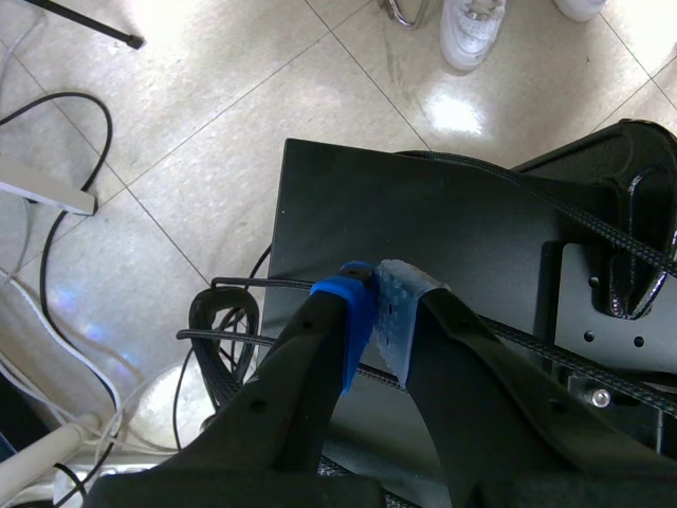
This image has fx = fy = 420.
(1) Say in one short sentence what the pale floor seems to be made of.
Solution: The floor seems to be made of smooth, glossy tiles.
(2) camera to the black plate at (x=423, y=211) distance pls
Solution: 11.6 inches
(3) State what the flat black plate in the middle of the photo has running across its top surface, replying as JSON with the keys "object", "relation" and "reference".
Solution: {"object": "black braided cables", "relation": "on", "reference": "flat black plate"}
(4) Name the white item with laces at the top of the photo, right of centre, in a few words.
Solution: a white shoe
